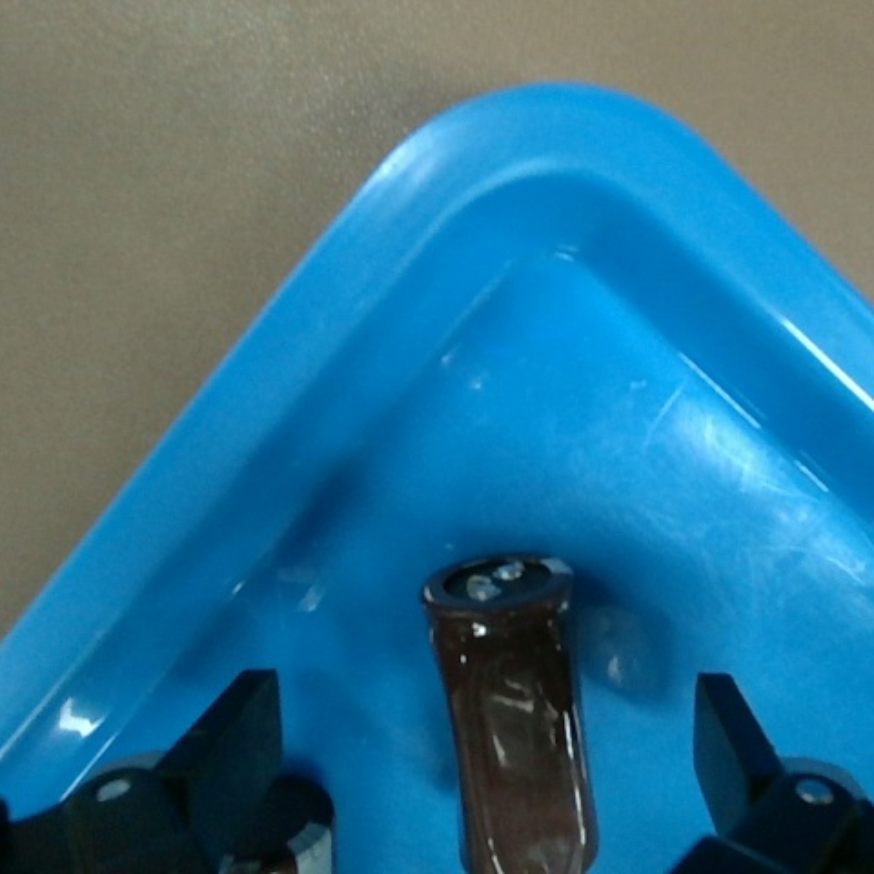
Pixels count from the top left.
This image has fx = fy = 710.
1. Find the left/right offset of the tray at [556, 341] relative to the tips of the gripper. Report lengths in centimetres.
Right 1.5 cm.
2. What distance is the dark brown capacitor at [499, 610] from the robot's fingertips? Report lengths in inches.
Roughly 2.0 in.
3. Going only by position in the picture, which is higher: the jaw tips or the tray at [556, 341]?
The tray at [556, 341].
